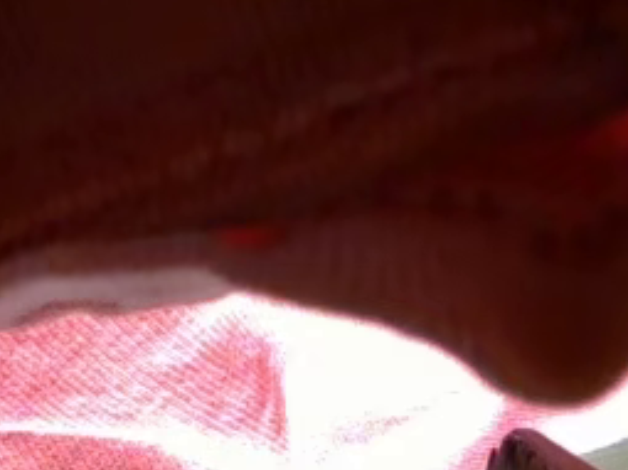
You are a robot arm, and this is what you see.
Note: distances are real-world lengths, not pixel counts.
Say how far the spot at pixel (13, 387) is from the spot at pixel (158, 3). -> 5.3 centimeters
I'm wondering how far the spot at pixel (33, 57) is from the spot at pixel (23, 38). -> 0.2 centimeters
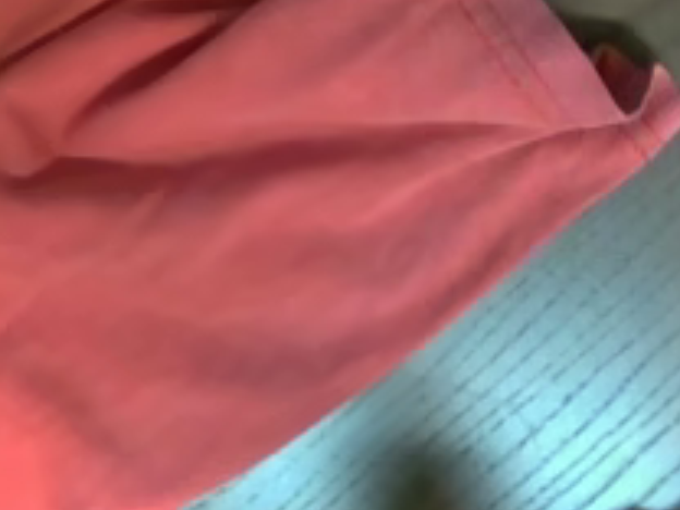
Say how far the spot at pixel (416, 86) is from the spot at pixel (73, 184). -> 10.8 centimeters
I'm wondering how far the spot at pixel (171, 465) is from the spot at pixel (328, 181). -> 11.0 centimeters
